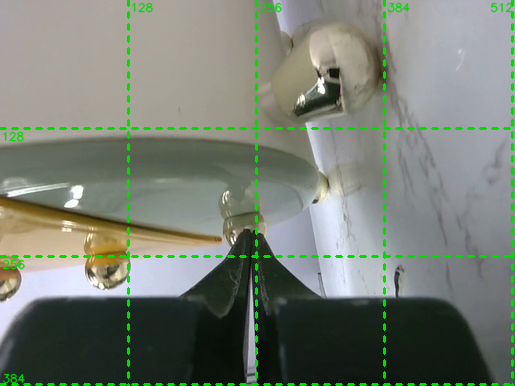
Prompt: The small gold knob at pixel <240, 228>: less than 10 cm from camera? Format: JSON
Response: {"value": false}

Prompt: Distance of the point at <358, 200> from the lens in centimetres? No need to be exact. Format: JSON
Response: {"value_cm": 15}

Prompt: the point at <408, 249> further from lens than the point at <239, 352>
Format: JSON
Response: {"value": true}

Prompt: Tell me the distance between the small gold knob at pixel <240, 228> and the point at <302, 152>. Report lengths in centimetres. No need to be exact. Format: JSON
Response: {"value_cm": 5}

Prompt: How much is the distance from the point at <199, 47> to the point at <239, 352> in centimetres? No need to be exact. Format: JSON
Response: {"value_cm": 8}

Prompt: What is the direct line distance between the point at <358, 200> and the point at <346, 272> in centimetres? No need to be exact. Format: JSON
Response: {"value_cm": 11}

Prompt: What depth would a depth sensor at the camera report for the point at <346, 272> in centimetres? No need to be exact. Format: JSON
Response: {"value_cm": 24}

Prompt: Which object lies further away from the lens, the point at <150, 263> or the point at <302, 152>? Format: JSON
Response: {"value": "point at <150, 263>"}

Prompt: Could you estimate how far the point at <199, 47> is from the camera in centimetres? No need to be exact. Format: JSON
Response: {"value_cm": 9}

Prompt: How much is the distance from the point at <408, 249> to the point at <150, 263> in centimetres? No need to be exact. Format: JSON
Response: {"value_cm": 60}

